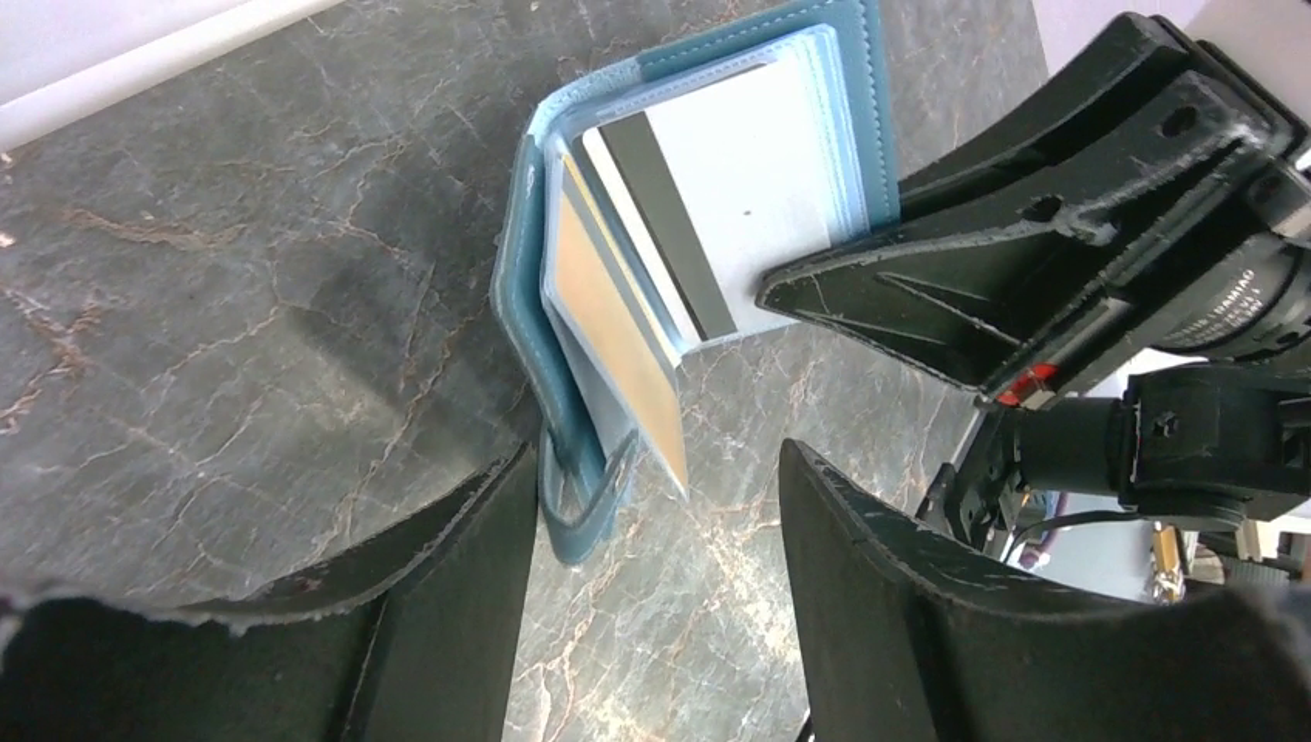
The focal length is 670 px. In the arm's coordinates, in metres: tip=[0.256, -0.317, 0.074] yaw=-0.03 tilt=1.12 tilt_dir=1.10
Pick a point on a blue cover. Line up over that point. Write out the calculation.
Blue cover: pixel (575, 467)
Going straight down, the gripper lands at: (620, 454)
Offset right in the image ~ -0.013 m
Offset up in the image ~ -0.002 m
Image right, in the arm's axes = (cos(yaw), sin(yaw)) = (cos(-0.03), sin(-0.03)) = (1.000, -0.030)
Image up, in the arm's axes = (-sin(yaw), cos(yaw)) = (0.030, 1.000)
Move = offset right * image right + offset up * image up = -0.013 * (1.000, -0.030) + (-0.002) * (0.030, 1.000) = (-0.013, -0.002) m
Target = tip + move = (0.256, -0.317) + (-0.013, -0.002) = (0.243, -0.319) m
Distance to move = sqrt((-0.013)**2 + (-0.002)**2) = 0.013 m
Lined up before the move (within 0.02 m)? 0.013 < 0.02, so yes
